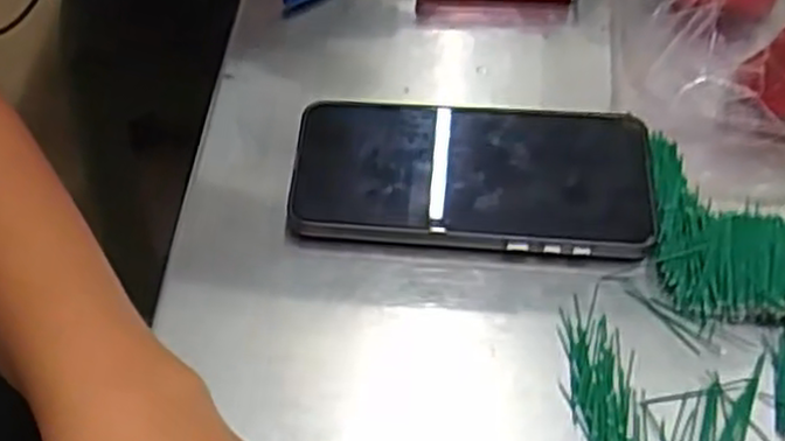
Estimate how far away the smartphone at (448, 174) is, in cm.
38.8
